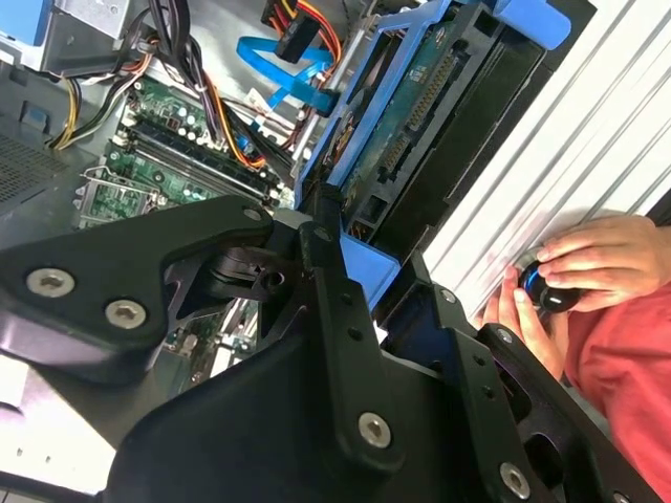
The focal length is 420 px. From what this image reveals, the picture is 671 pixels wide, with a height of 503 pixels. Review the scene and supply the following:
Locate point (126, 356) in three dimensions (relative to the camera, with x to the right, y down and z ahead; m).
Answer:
(-0.031, 0.016, 0.062)

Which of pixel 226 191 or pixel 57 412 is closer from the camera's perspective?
pixel 57 412

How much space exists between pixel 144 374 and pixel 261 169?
13.84 inches

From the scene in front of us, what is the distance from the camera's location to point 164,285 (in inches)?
2.95

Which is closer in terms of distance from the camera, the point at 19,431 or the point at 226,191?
the point at 19,431

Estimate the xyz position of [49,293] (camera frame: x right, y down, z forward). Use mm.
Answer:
(-43, 7, 62)

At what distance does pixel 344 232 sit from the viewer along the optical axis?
0.421 feet

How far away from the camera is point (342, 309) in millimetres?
86

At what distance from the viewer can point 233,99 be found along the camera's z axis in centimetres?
39.4

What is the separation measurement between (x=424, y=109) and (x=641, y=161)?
446 millimetres

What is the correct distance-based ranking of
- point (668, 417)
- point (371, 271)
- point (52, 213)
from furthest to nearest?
point (668, 417) → point (52, 213) → point (371, 271)

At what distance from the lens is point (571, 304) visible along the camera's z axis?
451 mm

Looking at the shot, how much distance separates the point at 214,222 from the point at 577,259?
43.0 cm

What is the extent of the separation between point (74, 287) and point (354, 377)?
0.155 ft

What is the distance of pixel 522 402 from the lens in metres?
0.102

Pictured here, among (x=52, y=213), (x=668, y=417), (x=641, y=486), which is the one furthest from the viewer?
(x=668, y=417)

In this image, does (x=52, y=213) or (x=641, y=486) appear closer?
(x=641, y=486)

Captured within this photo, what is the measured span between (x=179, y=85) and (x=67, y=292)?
36.0 cm

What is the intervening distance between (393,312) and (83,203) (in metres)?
0.366

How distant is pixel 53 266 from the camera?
67 mm

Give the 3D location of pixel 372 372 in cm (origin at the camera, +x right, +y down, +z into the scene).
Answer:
(0.7, 2.2, 7.4)

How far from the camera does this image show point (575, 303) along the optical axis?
45.0 cm

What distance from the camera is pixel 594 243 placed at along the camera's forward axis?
1.393ft
